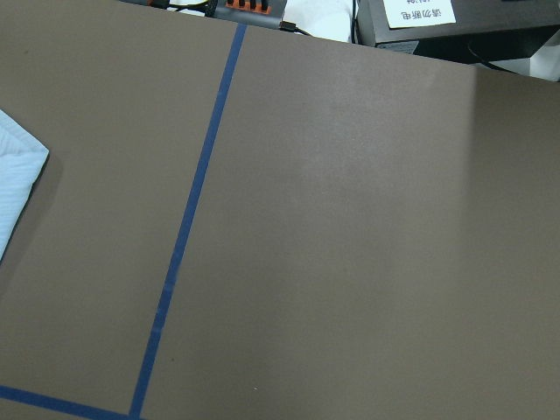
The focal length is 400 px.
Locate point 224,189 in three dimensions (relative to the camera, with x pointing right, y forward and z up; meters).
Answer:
(-0.055, 0.393, 0.019)

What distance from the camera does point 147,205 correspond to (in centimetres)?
38.9

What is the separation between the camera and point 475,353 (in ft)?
1.19

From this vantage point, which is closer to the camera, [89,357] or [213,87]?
[89,357]

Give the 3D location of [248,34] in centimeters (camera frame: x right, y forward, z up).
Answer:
(-3.4, 43.1, 18.6)

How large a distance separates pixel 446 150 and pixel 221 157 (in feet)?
0.74

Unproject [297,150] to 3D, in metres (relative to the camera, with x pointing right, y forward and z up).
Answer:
(0.017, 0.403, 0.058)

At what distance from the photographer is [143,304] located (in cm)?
36.8

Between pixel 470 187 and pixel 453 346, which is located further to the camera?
pixel 470 187

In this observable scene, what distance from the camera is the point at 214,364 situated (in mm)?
358

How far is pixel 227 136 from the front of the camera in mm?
406

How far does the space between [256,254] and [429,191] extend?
178 millimetres

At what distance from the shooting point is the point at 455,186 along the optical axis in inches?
15.60

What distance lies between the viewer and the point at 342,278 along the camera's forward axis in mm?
376

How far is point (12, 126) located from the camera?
0.41 m

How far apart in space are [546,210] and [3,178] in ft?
1.71

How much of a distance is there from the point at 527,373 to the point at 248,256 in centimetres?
27.0

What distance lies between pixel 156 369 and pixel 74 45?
341 mm

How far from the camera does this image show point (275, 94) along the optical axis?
16.40 inches

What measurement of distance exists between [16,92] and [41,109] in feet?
0.12
